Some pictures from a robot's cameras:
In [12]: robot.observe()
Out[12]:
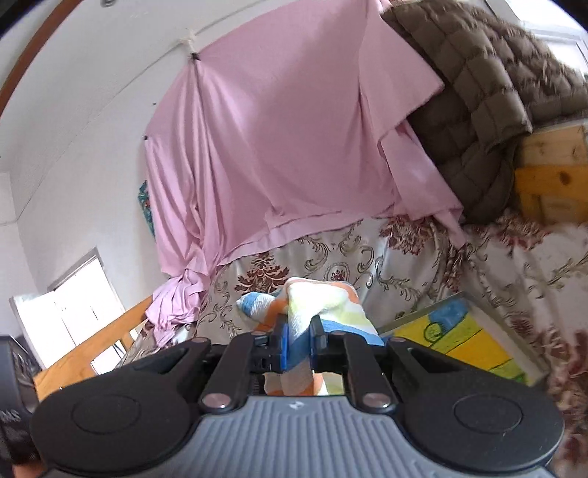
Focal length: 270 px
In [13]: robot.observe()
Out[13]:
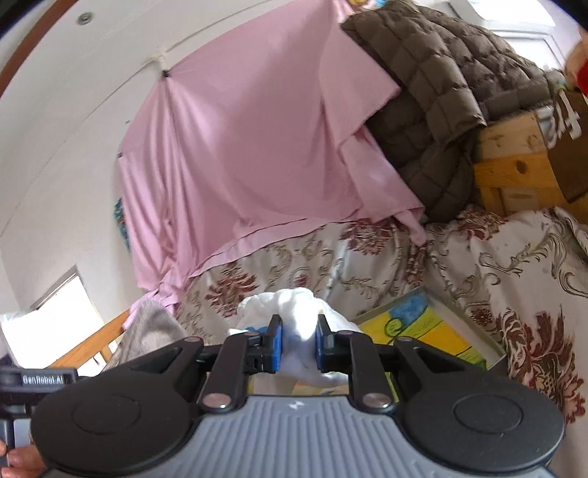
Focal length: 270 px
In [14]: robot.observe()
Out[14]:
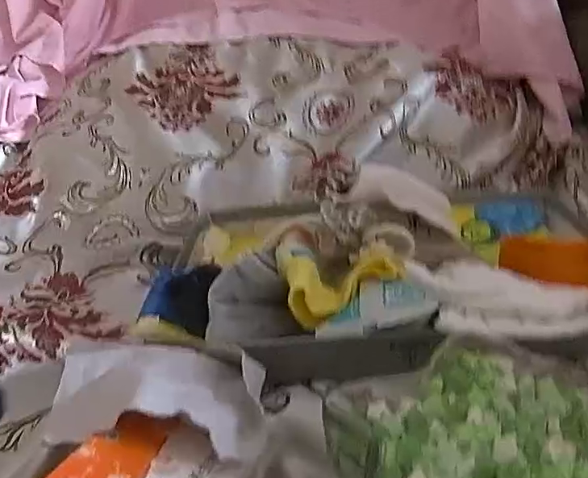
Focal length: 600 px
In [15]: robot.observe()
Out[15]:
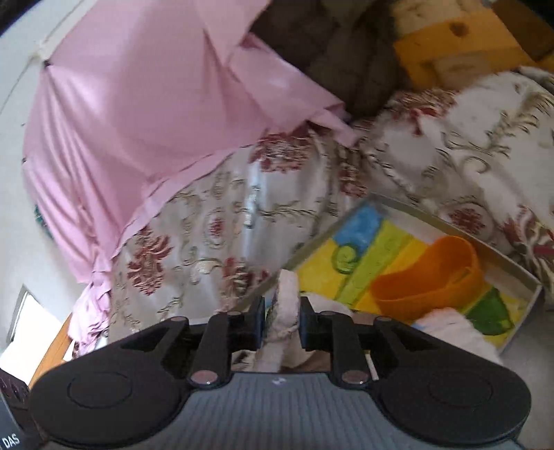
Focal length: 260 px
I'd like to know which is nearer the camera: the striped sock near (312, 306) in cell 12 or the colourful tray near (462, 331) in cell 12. It looks like the striped sock is nearer.
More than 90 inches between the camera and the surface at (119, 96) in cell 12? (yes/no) no
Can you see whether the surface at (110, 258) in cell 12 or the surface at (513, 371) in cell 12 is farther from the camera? The surface at (110, 258) in cell 12.
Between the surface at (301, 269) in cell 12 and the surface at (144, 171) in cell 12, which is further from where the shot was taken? The farther one is the surface at (144, 171) in cell 12.
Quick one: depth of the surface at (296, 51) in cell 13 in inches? The depth is 34.8 inches.
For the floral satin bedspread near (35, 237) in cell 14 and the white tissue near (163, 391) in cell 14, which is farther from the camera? The floral satin bedspread is more distant.
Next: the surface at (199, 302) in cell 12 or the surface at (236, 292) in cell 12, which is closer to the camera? The surface at (236, 292) in cell 12 is closer.
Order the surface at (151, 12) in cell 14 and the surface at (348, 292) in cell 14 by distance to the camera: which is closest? The surface at (348, 292) in cell 14.
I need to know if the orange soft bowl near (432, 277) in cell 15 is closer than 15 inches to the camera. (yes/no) yes
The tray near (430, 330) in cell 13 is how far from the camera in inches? Looks like 14.3 inches.
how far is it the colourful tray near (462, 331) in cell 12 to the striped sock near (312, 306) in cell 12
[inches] Approximately 13.5 inches.
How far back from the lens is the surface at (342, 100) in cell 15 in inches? Its depth is about 17.6 inches.
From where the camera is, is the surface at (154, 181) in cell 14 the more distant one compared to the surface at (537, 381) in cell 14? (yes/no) yes
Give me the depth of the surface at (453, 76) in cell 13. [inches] About 15.3 inches from the camera.
